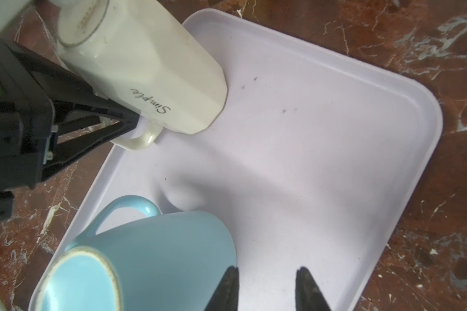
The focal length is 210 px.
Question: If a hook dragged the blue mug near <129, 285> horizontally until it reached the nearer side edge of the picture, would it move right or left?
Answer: Left

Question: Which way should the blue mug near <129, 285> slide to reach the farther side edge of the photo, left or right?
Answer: Right

